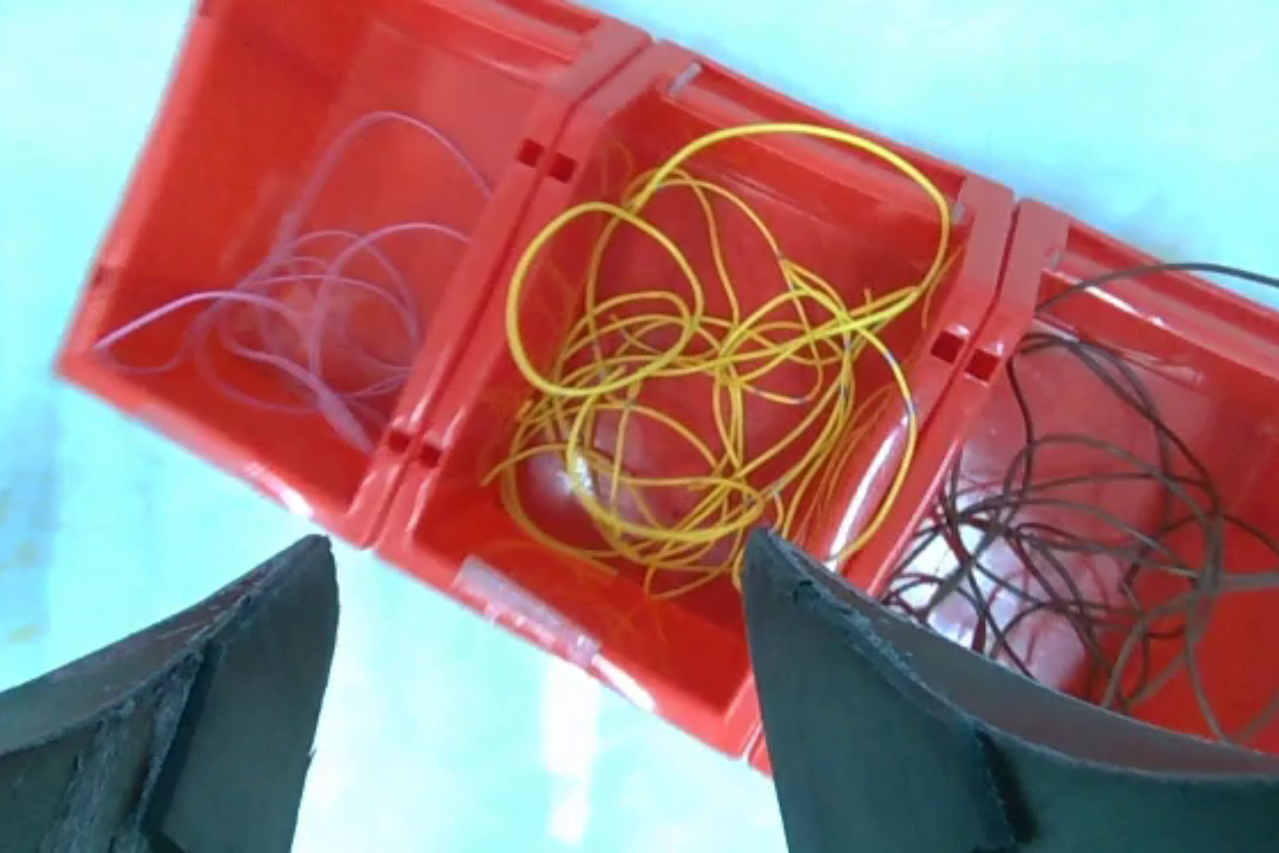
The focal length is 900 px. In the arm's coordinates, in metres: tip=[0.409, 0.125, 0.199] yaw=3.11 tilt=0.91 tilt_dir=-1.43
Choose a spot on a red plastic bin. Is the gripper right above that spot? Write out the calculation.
Red plastic bin: at (331, 19)
Spot straight below the gripper: (652, 495)
Gap right in the picture ~ -0.109 m
Gap up in the picture ~ 0.166 m
Picture right, in the arm's axes = (cos(yaw), sin(yaw)) = (cos(3.11), sin(3.11)) = (-1.000, 0.032)
Picture up, in the arm's axes = (-sin(yaw), cos(yaw)) = (-0.032, -1.000)
Move = gap right * picture right + gap up * picture up = -0.109 * (-1.000, 0.032) + 0.166 * (-0.032, -1.000) = (0.104, -0.169) m
Goal = tip + move = (0.409, 0.125) + (0.104, -0.169) = (0.513, -0.044) m
Length of the move = sqrt(0.104**2 + (-0.169)**2) = 0.198 m
Lined up (within 0.02 m)? 0.198 >= 0.02, so no
